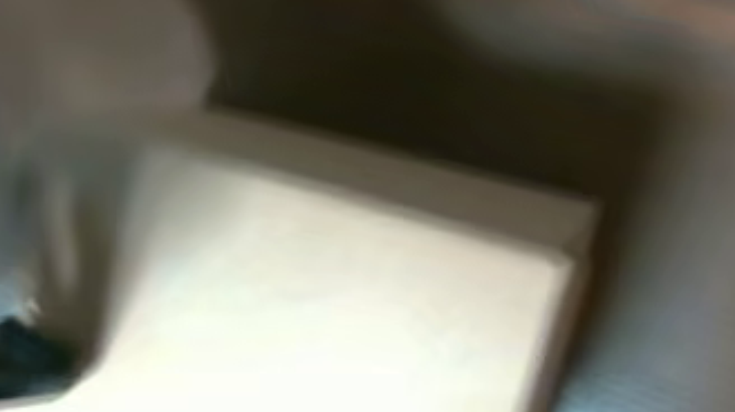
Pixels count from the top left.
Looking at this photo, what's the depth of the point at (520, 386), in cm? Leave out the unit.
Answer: 20.4
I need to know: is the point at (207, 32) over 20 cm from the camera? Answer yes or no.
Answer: yes
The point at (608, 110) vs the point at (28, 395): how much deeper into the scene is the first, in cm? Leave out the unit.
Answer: 4.3
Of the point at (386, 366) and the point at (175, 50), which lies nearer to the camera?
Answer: point at (386, 366)
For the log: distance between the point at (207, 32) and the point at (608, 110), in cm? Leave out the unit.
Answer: 18.4
